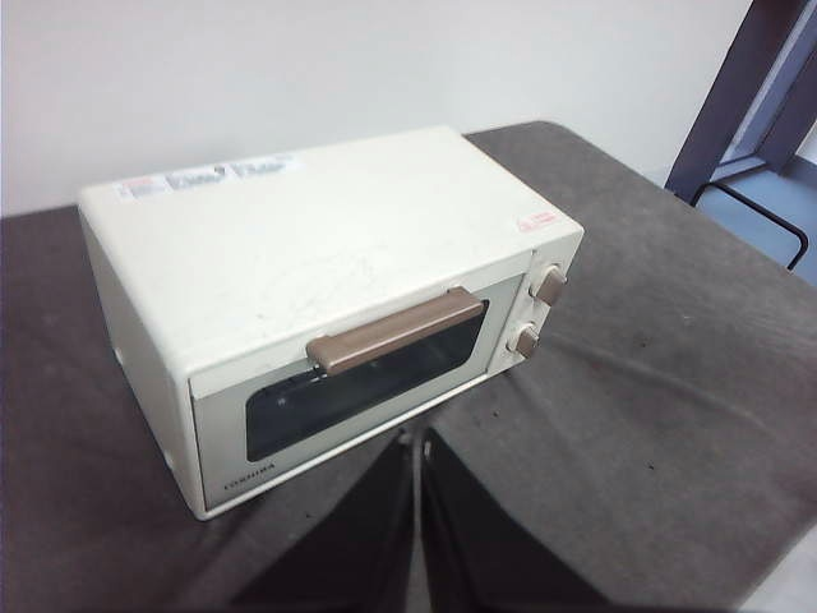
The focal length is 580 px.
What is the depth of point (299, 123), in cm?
84.4
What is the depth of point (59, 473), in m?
0.478
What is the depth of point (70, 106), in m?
0.655
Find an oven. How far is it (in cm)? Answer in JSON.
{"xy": [318, 244], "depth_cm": 42.6}
